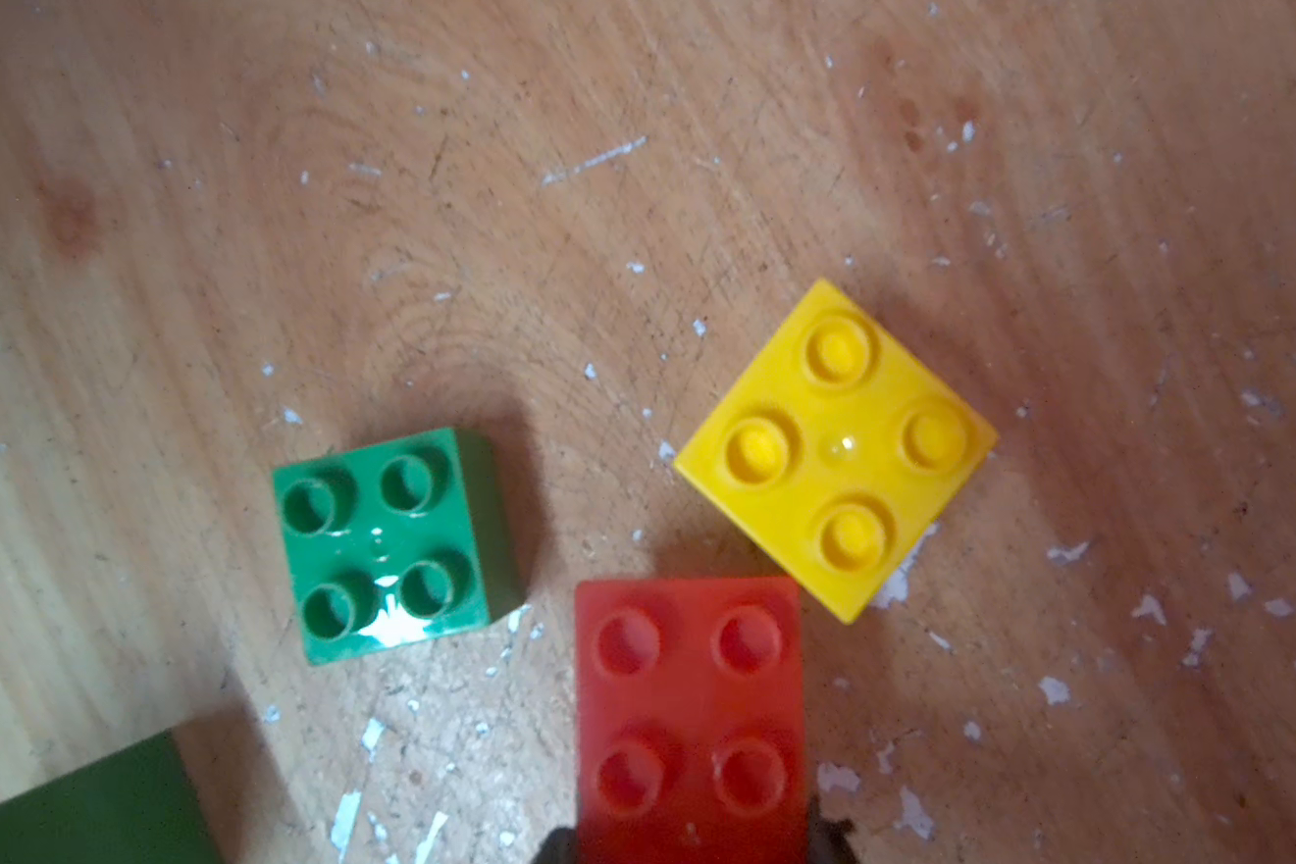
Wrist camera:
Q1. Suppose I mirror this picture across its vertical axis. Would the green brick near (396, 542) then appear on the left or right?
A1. right

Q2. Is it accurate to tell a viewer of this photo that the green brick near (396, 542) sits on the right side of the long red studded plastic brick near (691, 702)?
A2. no

